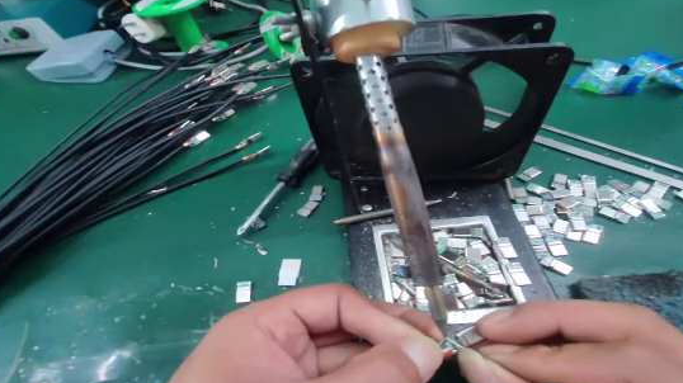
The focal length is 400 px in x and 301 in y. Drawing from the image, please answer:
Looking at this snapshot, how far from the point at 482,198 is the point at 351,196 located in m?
0.08

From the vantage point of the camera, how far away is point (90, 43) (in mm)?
424

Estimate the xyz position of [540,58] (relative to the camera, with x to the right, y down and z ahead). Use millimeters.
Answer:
(84, -75, 167)

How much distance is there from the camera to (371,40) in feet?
0.43

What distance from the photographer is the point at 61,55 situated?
0.42 meters

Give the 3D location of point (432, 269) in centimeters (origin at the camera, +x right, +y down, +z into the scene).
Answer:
(3.3, 3.7, 14.6)

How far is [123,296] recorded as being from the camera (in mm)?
251

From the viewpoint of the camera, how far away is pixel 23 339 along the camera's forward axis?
24.1 cm

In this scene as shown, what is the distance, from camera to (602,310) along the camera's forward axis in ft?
0.47

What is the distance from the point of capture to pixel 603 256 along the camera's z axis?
0.23 m

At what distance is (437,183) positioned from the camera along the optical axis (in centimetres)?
26.3

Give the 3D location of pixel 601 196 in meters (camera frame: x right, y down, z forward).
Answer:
(0.164, 0.004, 0.253)

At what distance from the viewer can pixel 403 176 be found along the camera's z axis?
141 millimetres
